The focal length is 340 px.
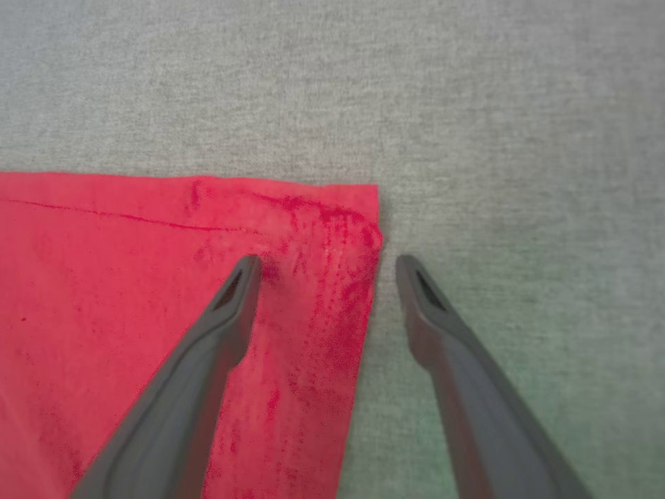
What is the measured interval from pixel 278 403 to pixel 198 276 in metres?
0.05

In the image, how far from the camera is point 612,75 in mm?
103

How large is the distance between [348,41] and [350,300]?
95mm

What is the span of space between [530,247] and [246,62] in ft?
0.40

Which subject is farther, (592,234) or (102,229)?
(102,229)

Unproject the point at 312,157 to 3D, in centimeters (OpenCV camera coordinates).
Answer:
(-0.7, -3.2, 11.8)

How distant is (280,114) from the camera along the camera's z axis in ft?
0.41

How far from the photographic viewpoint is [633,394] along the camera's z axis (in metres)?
0.09

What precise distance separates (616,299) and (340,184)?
0.09m

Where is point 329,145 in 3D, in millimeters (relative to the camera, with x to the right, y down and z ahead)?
(-1, -36, 117)

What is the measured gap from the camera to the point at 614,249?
0.10 metres

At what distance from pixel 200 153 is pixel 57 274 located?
79mm

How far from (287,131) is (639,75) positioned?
4.46 inches

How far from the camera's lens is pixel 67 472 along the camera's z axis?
118mm

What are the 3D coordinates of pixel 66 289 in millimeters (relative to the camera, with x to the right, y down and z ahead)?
(-107, 16, 132)

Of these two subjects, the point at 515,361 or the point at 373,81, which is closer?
the point at 515,361

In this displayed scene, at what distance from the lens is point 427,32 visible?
11.8 centimetres

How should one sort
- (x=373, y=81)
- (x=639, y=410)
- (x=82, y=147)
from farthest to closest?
(x=82, y=147)
(x=373, y=81)
(x=639, y=410)

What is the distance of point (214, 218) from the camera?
0.12 meters

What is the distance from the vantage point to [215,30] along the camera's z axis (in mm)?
139

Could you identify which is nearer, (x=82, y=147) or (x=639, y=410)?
(x=639, y=410)

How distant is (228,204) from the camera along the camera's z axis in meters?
0.12

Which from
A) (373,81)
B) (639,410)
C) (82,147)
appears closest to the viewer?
(639,410)
